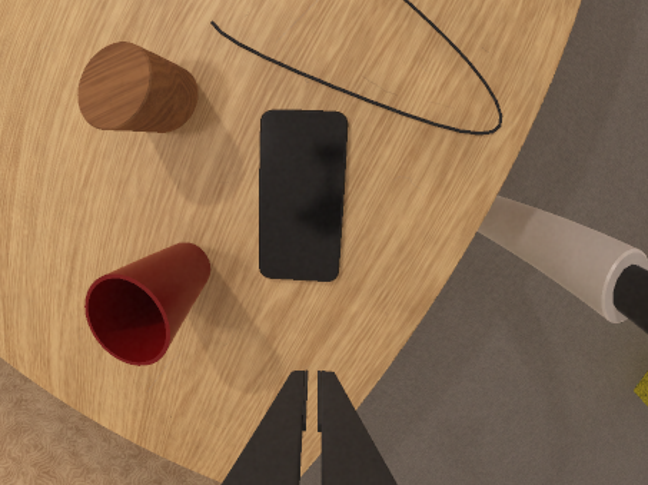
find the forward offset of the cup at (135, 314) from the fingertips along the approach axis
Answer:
Roughly 0.100 metres ahead of the tips.
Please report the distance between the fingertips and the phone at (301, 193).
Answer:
Around 0.168 metres to the phone at (301, 193).
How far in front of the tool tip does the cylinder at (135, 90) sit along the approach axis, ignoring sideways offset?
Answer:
About 0.090 metres.
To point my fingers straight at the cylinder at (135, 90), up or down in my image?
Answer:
Move up in the image.
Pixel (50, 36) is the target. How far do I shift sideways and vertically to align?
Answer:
I'd say 0.278 metres to the left and 0.246 metres up.
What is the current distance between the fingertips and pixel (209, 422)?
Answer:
0.295 metres.
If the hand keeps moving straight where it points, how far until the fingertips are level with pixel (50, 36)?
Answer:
Looks like 0.187 metres.
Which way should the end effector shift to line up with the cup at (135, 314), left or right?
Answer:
I'd say left.
